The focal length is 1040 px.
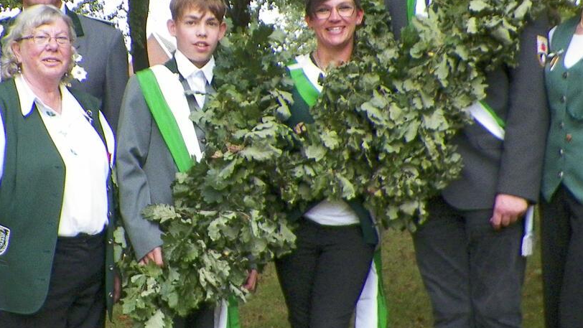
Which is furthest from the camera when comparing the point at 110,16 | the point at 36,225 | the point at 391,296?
the point at 110,16

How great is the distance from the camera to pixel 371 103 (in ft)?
15.8

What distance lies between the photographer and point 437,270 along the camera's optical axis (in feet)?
16.9

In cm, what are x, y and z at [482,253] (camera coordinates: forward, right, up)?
(506, 91, -43)

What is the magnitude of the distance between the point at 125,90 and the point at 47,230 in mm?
952

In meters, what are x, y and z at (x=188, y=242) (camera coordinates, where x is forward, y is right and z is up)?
(4.73, -0.47, -0.36)

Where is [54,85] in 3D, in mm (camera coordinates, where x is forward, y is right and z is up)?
(4555, -1056, 352)

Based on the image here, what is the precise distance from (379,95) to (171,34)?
1083mm

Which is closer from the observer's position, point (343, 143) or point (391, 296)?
point (343, 143)

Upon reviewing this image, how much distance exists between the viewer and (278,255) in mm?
4942

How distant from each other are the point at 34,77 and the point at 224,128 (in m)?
0.90

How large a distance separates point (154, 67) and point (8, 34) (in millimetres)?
702

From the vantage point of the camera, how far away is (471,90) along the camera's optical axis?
4848 millimetres

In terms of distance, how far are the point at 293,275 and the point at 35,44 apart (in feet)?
5.50

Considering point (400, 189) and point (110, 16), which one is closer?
point (400, 189)

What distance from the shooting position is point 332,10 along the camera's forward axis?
5003mm

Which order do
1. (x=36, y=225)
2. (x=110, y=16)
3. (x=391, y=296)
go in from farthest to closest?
(x=110, y=16), (x=391, y=296), (x=36, y=225)

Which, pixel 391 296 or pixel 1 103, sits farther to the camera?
pixel 391 296

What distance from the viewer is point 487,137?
196 inches

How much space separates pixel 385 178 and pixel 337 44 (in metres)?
0.72

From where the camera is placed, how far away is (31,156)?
4.35 metres

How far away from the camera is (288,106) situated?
4956 mm

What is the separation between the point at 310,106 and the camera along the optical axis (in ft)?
16.3
